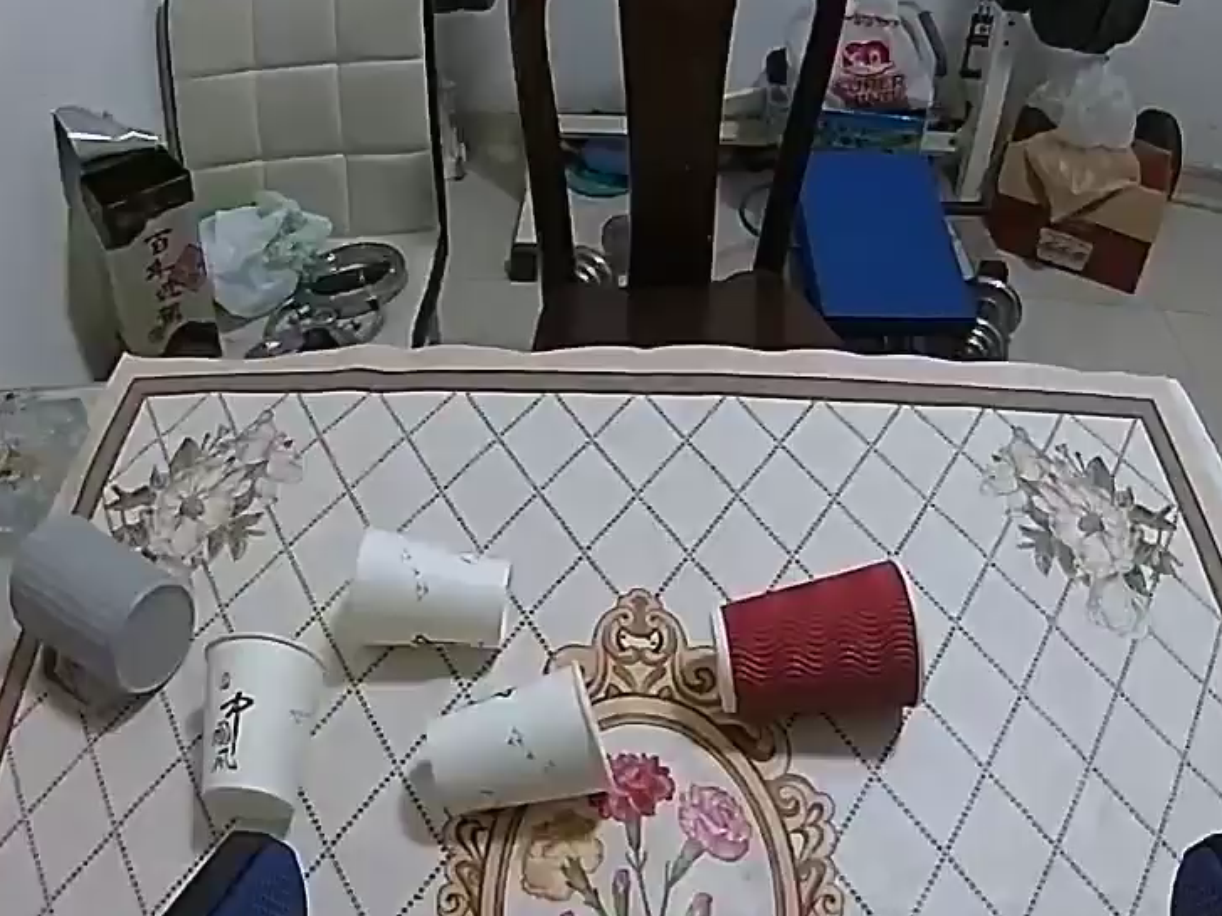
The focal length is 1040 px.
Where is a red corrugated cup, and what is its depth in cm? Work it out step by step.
Pixel: (834, 642)
Edge pixels: (718, 656), (916, 632)
Span in pixels = √((916 - 718)² + (656 - 632)²) = 199 px
Actual span ≈ 10.6 cm
Distance = focal length × actual span / span in pixels = 1040 × 10.6 / 199 = 55.4 cm
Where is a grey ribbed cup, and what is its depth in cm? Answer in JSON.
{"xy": [88, 595], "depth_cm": 51.0}
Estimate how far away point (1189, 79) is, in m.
2.357
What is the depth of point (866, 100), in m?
1.994
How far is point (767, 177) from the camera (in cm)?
214.0
